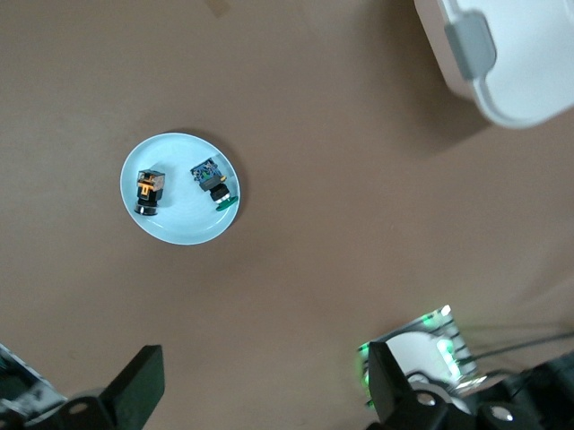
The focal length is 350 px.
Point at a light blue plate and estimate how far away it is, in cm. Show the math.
Pixel: (188, 219)
Edges: (132, 150), (227, 226)
Apparent size = sqrt((227 - 132)^2 + (226 - 150)^2) = 122 px
True size ≈ 18.5 cm
Distance from the camera = focal length * true size / apparent size = 350 * 18.5 / 122 = 53.1 cm
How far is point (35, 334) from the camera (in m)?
0.661
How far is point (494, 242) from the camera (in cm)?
62.3
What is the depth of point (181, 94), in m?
0.506
